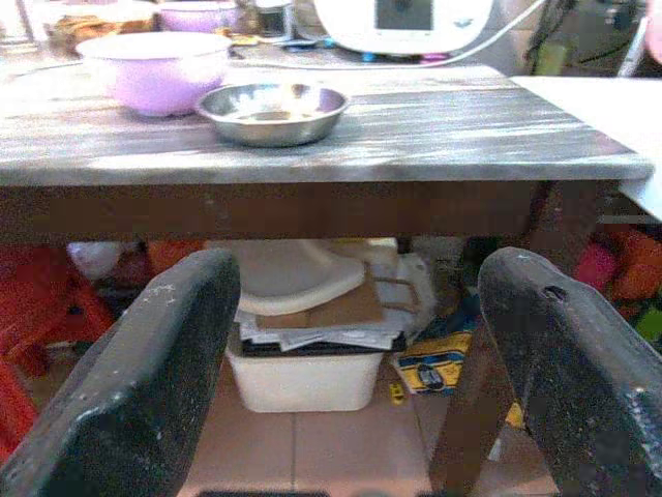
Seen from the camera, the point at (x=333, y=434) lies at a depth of 91.0 centimeters.
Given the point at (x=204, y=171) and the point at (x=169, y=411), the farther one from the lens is the point at (x=204, y=171).
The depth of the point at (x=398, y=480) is 83.3 centimeters.
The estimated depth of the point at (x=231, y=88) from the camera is 43.3 centimeters.
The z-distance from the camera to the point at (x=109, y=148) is 37.1 centimeters.
